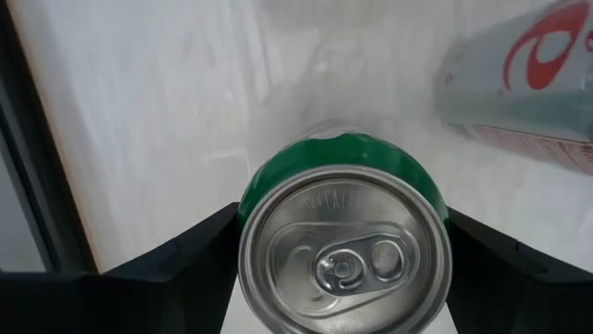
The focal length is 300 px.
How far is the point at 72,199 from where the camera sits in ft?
0.662

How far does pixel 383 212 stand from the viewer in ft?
0.247

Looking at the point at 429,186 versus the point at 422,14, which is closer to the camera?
the point at 429,186

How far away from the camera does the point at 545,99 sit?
8.5 centimetres

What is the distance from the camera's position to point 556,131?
3.33 inches

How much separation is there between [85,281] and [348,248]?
0.056 meters

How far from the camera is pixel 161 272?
6.1 centimetres

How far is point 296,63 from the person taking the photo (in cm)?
17.7

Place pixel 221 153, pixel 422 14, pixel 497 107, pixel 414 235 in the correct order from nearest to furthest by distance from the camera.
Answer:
pixel 414 235 < pixel 497 107 < pixel 422 14 < pixel 221 153

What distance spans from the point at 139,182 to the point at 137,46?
0.288ft

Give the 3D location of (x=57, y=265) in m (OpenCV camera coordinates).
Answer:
(-0.160, 0.064, 0.196)

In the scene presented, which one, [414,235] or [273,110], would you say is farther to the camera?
[273,110]

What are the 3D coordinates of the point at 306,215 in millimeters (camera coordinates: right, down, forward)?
(2, 12, 77)

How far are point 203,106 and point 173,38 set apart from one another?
44 mm

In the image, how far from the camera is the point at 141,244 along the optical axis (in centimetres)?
21.4

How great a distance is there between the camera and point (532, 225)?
179mm

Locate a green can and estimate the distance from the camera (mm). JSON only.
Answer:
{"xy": [345, 243], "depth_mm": 77}

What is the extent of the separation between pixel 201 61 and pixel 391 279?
164 mm
